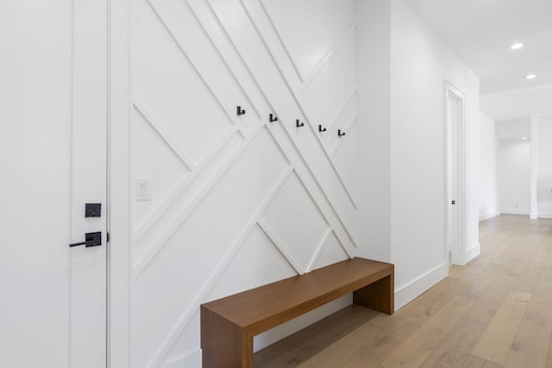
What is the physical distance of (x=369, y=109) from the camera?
309 centimetres

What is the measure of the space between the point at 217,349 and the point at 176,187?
989 millimetres

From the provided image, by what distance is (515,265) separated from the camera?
14.6ft

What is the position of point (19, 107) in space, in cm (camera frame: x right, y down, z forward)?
(-113, -34, 128)

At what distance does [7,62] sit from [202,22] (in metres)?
1.07

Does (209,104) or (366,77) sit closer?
(209,104)

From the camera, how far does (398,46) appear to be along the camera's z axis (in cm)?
307

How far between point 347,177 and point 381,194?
1.18 ft

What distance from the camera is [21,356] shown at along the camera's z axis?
1.27 meters

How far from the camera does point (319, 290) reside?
7.19ft

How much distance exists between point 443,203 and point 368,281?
208 centimetres

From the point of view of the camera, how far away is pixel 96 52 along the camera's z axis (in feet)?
4.87

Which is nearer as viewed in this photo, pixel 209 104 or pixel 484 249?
pixel 209 104

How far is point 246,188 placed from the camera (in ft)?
7.03

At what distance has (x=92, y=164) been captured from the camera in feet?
4.85

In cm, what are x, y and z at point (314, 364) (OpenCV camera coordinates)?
(25, 122, 205)

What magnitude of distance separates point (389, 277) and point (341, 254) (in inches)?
18.7

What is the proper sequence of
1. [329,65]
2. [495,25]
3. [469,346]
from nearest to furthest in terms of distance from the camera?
[469,346]
[329,65]
[495,25]

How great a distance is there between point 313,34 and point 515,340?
116 inches

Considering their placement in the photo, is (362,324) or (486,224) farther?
(486,224)

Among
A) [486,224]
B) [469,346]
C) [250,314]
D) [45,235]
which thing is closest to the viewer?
[45,235]

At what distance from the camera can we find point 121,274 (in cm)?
154

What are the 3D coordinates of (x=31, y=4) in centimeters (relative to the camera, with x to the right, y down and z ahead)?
(-109, -80, 131)
